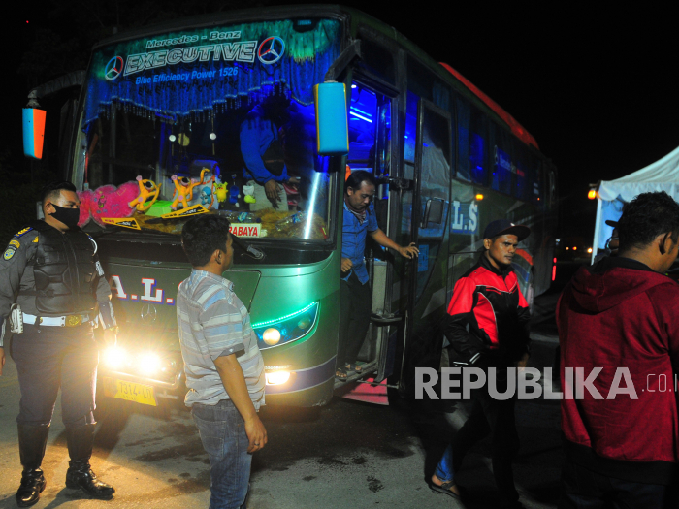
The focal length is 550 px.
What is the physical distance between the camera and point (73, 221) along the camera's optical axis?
3706 millimetres

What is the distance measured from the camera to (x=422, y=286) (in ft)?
18.1

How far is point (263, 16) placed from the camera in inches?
175

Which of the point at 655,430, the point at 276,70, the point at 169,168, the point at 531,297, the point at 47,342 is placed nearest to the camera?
the point at 655,430

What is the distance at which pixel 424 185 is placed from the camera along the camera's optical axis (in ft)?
17.8

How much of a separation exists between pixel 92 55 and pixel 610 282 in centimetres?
505

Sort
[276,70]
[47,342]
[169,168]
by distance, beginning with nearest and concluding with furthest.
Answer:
1. [47,342]
2. [276,70]
3. [169,168]

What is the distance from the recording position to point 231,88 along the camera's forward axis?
4.49m

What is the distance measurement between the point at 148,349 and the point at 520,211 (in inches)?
281

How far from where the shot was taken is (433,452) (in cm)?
460

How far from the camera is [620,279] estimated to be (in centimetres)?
202

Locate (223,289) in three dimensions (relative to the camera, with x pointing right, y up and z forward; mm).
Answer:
(-521, -158, 2509)

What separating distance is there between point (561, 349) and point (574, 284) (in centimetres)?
32

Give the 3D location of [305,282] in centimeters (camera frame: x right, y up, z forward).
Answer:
(-25, -21, 408)

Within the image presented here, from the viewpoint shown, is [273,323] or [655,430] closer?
[655,430]

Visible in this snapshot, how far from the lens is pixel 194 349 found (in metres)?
2.53

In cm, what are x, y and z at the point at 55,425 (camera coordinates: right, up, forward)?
(-252, -152, 500)

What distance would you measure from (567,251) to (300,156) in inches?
2161

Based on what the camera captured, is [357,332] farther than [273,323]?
Yes

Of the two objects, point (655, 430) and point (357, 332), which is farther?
point (357, 332)

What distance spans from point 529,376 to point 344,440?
3375mm

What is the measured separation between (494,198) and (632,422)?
6020 mm

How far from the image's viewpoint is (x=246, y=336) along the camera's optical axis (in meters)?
2.59
